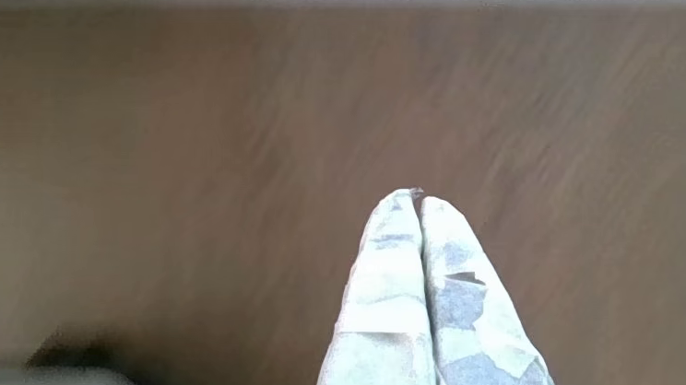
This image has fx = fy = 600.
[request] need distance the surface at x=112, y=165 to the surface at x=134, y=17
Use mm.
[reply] 174 millimetres
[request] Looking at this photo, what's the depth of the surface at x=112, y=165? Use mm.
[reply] 708 millimetres
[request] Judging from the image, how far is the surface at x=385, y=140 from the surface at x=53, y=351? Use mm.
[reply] 454 millimetres
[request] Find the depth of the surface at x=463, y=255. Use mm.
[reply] 105 millimetres
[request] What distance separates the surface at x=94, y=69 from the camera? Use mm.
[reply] 718 millimetres
